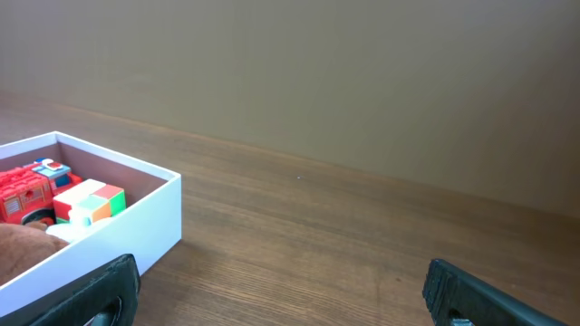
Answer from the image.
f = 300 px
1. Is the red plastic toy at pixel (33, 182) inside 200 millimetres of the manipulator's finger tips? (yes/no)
No.
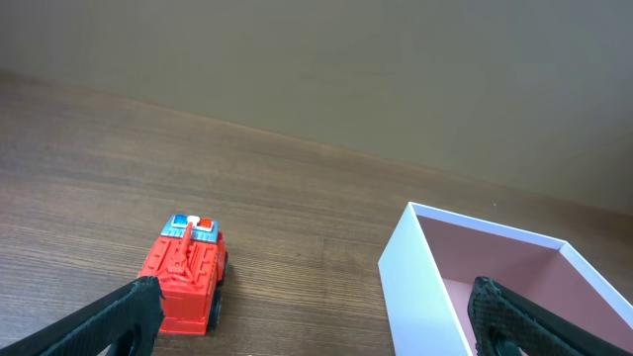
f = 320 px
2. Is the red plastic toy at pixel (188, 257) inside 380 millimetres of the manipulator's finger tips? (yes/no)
Yes.
